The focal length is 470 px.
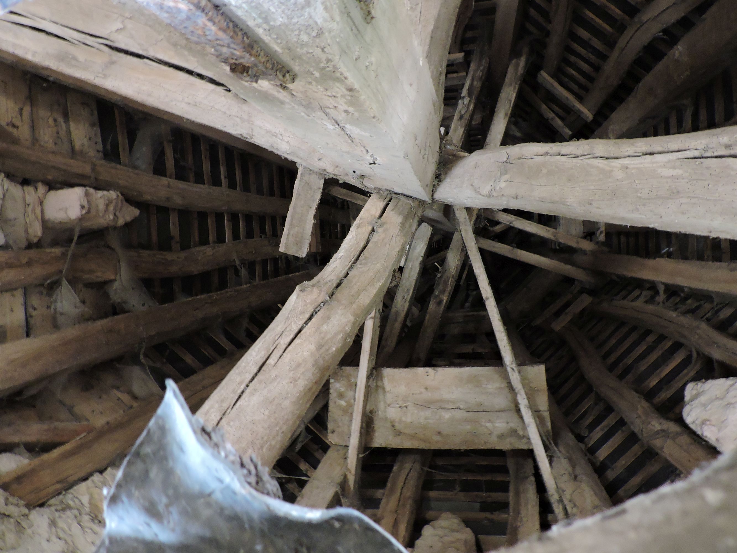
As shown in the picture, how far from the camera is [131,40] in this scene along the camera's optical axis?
4.82ft

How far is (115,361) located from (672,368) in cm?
343

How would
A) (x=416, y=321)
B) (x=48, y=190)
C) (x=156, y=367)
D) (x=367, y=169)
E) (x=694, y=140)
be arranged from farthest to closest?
(x=416, y=321) → (x=156, y=367) → (x=48, y=190) → (x=367, y=169) → (x=694, y=140)

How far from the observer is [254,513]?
766 mm

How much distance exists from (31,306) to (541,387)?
2.59m

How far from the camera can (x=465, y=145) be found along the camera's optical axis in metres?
4.63

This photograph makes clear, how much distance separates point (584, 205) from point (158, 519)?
1.31 metres

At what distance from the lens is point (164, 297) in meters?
3.33

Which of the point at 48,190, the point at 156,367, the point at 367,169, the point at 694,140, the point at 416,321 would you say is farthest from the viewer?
the point at 416,321

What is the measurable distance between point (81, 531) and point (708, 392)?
256 centimetres

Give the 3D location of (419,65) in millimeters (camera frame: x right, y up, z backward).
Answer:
(150, 624, -1396)

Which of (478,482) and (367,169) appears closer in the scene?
(367,169)

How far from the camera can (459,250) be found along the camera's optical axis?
3322 mm

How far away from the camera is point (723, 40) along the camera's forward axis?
8.05 ft

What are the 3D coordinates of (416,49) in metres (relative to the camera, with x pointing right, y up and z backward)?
(0.14, 0.65, -1.35)

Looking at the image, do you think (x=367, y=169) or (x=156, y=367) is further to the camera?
(x=156, y=367)

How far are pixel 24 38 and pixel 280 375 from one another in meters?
1.57

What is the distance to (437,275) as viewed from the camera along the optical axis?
5.02 m

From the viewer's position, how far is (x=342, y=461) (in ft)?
8.48

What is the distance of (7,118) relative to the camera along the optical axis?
2299 mm

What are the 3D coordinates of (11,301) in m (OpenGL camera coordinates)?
(-1.66, -0.12, -2.20)

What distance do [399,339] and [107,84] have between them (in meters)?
2.76

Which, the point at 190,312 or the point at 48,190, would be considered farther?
the point at 190,312
